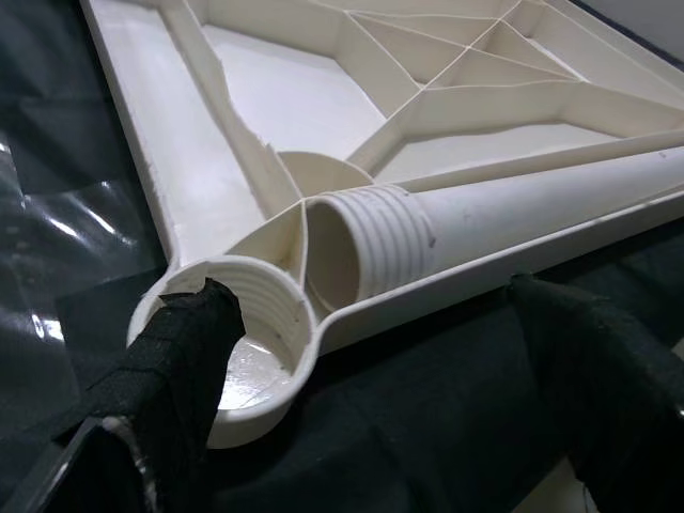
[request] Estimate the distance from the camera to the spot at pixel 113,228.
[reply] Approx. 0.174 m.
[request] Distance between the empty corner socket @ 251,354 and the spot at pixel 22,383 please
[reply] Approx. 0.069 m.
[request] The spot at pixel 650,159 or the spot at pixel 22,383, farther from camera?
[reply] The spot at pixel 650,159.
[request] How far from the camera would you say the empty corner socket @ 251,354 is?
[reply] Approx. 0.146 m.
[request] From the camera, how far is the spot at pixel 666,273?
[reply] Approx. 0.244 m.
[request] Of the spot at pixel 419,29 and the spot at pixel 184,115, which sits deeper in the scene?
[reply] The spot at pixel 419,29.
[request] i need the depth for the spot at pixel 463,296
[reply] Approx. 0.184 m.
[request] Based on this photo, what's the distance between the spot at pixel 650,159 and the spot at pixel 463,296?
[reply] Approx. 0.141 m.
